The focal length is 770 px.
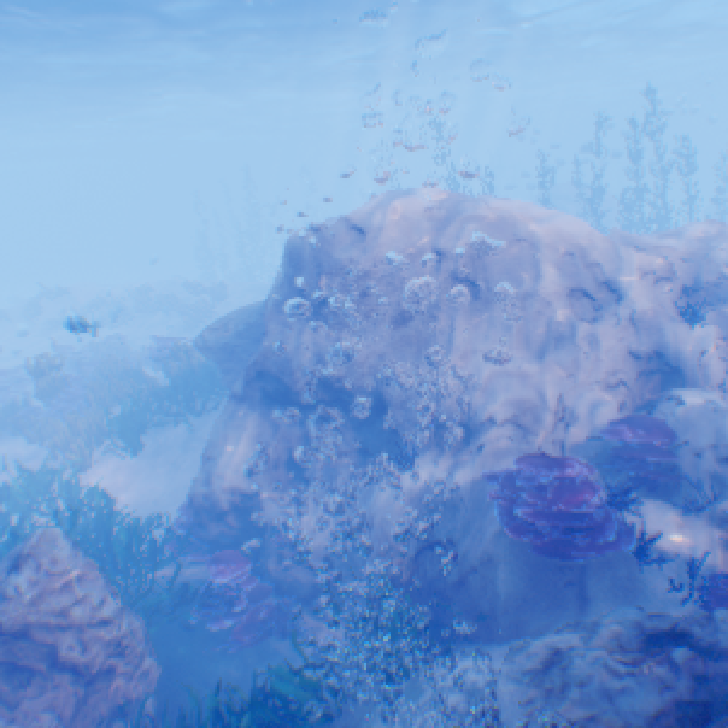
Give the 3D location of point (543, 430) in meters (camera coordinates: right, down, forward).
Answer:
(2.67, 0.92, 11.25)

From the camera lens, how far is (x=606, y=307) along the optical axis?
39.7ft

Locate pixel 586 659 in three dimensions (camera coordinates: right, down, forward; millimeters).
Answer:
(1920, 2463, 6662)

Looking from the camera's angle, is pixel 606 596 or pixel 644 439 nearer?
pixel 606 596

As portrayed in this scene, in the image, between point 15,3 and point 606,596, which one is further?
point 15,3

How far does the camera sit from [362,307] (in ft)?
41.7

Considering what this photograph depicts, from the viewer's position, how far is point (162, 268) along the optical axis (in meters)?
77.7

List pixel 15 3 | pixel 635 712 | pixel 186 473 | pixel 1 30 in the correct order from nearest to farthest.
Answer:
pixel 635 712 < pixel 186 473 < pixel 15 3 < pixel 1 30

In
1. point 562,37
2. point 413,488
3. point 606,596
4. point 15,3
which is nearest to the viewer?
point 606,596

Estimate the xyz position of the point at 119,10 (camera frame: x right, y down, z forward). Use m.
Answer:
(-8.37, -12.32, 26.45)

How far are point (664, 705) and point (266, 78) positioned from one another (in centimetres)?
4421

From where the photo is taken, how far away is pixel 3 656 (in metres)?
9.97

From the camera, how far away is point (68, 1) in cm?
2470

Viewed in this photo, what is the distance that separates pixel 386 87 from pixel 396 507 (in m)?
49.6

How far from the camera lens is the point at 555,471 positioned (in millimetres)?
9061

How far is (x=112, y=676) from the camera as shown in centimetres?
1034

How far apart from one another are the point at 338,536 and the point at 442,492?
199 centimetres

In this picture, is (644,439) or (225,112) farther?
(225,112)

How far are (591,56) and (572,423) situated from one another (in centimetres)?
4605

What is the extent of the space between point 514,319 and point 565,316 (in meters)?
0.80

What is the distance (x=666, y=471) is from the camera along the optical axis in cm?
1028

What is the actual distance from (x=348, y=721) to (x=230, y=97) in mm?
49411

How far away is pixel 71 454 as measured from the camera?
60.9 ft
